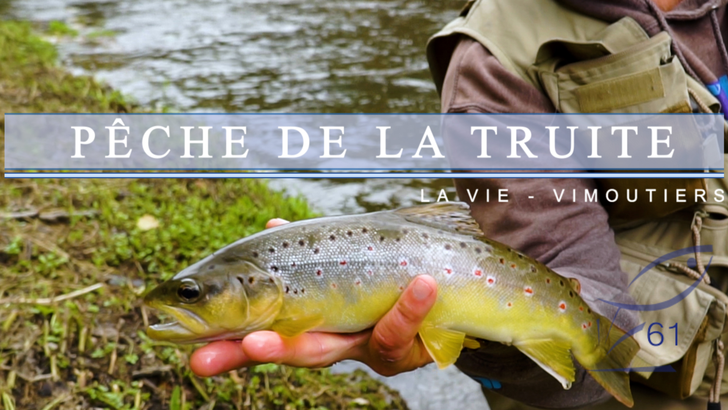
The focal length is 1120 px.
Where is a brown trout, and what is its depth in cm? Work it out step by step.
Position in the image: (374, 283)
Opposite edges: (152, 290), (636, 345)
Apparent span = √((636 − 152)² + (345 − 290)²) = 487 px
True span ≈ 31.0 cm
Depth = focal length × true span / apparent span = 1120 × 31.0 / 487 = 71.3 cm
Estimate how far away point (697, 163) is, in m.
0.801
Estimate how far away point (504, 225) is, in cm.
80.7
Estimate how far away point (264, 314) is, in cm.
69.8
